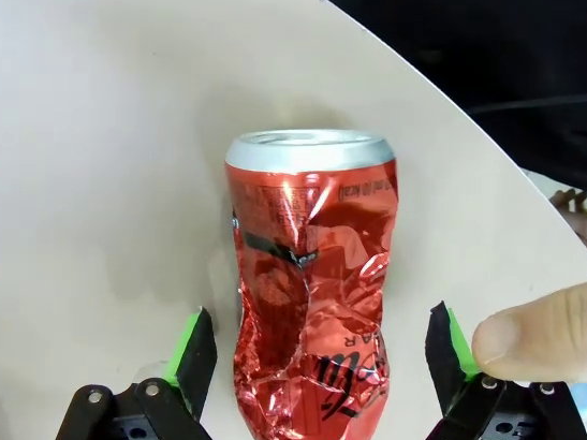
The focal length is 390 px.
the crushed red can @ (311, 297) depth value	0.110 m
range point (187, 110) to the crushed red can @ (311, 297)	0.076 m
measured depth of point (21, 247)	0.123 m
